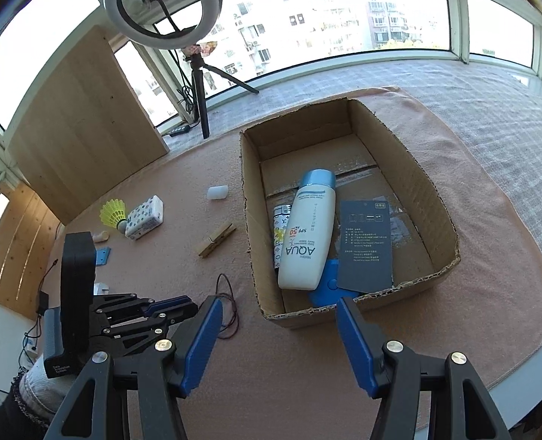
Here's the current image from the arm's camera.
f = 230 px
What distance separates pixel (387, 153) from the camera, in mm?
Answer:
I'd estimate 235 millimetres.
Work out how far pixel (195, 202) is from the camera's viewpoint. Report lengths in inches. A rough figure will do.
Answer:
It's 14 inches away.
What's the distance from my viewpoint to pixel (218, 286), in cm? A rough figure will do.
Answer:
Depth: 26 centimetres.
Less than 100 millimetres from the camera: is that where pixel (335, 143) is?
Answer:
no
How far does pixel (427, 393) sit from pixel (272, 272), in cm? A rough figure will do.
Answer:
roughly 19 centimetres
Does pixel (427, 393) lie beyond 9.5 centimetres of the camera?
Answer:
yes
